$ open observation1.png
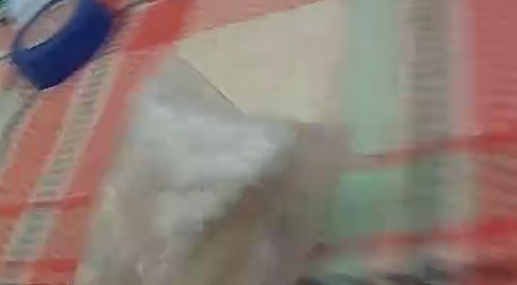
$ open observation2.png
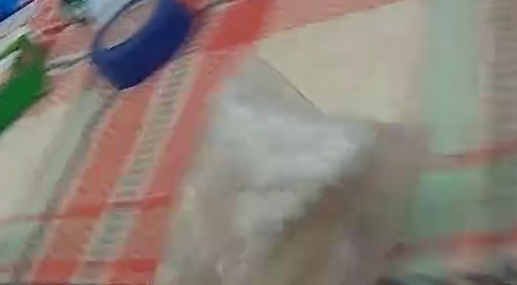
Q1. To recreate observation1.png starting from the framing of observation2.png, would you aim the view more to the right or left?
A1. right

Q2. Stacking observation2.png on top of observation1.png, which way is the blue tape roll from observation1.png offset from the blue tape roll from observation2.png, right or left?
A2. left

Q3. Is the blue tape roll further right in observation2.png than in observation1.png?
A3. yes

